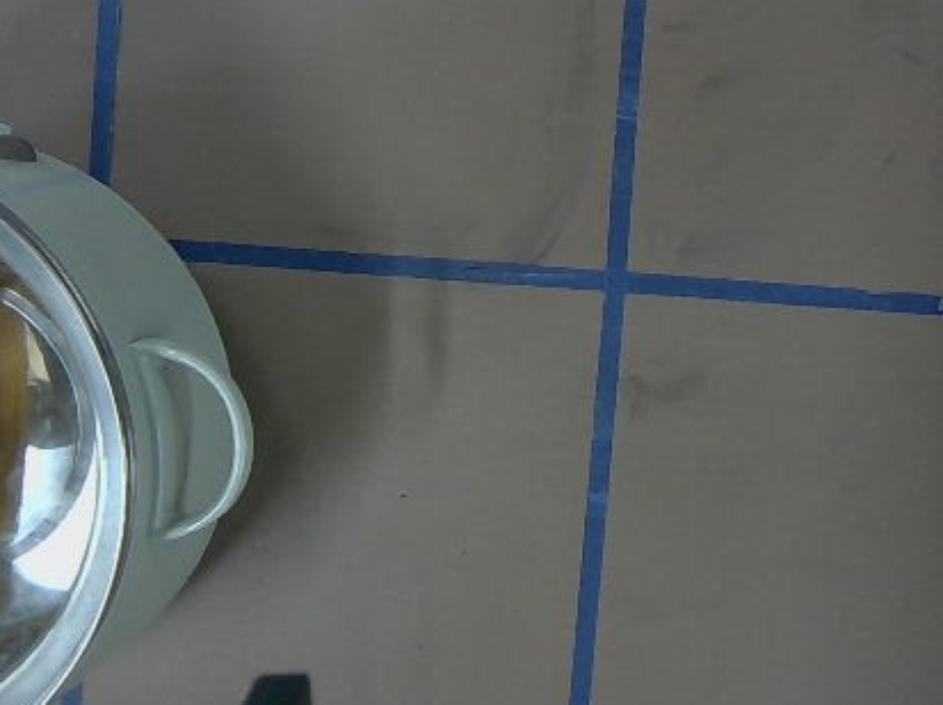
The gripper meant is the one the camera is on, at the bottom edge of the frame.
**To get my fingers lined up with the pot seen at (99, 503), which way and how far do I move sideways? Use inches. Tell me briefly.**
About 6.8 in to the left, I think.

**How deep is the pot seen at (99, 503) relative to the fingertips, in the gripper's pointing direction? Use inches. Answer in a sentence.**
It's 8.3 in.

